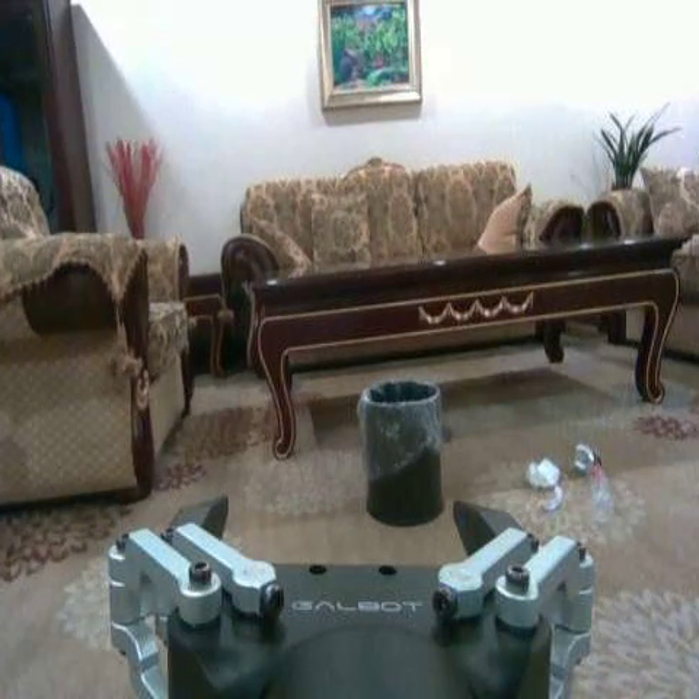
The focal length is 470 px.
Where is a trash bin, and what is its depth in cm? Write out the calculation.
Position in the image: (402, 450)
Edge pixels: (363, 456), (440, 450)
Size in the image = √((440 - 363)² + (456 - 450)²) = 77 px
Physical size ≈ 21.0 cm
Distance = focal length · physical size / size in the image = 470 · 21.0 / 77 = 128.2 cm
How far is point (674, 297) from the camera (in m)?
1.820
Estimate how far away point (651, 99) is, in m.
3.739
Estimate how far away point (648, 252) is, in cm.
177.7
